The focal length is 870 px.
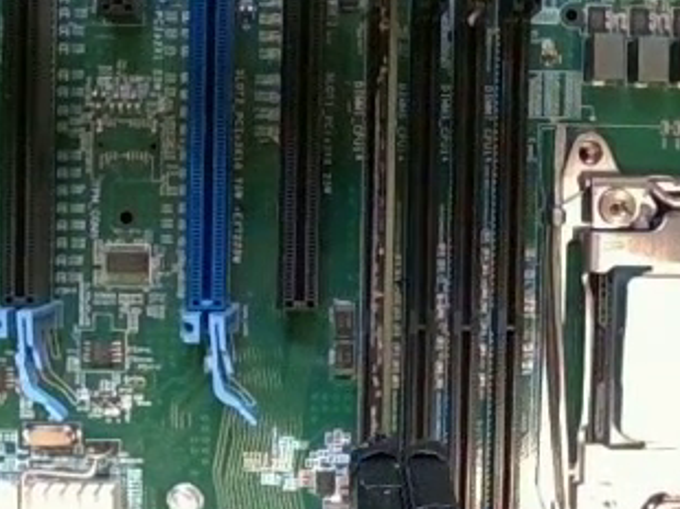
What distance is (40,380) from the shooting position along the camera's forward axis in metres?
0.198

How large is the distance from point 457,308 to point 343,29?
7.0cm

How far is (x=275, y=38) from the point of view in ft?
0.651

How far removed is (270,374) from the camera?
0.202 meters

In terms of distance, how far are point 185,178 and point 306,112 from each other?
0.104ft

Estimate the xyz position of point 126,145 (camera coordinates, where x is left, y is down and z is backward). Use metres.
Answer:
(0.049, -0.025, -0.198)

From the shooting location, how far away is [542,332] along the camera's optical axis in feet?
0.664

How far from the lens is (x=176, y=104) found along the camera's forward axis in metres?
0.198

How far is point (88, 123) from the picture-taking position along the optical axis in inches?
7.75

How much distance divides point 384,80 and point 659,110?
66 mm

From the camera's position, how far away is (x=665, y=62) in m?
0.198

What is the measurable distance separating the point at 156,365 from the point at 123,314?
1.4 centimetres

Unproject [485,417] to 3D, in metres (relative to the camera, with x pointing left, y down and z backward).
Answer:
(-0.034, 0.038, -0.203)

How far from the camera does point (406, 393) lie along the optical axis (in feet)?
0.661
